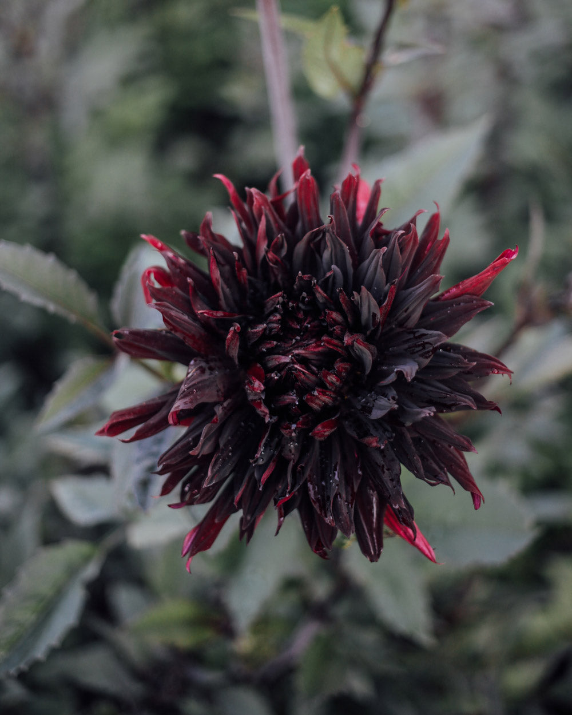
<question>What's the depth to the blurred green leaf at <469, 523>?</question>
<answer>Looks like 335 millimetres.</answer>
<question>Is the petal at <480, 278> set back farther from the camera than the spot at <387, 588>?</question>
<answer>nope</answer>
<question>What's the distance from my viewpoint to the flower center?</question>
<answer>Estimated at 244 millimetres.</answer>
<question>How distant is the flower center at <302, 361> from the petal at <480, 278>?</question>
<answer>roughly 58 millimetres</answer>
<question>Depth check: which is nearer the camera, the spot at <189, 277> or the spot at <358, 607>?</question>
<answer>The spot at <189, 277>.</answer>
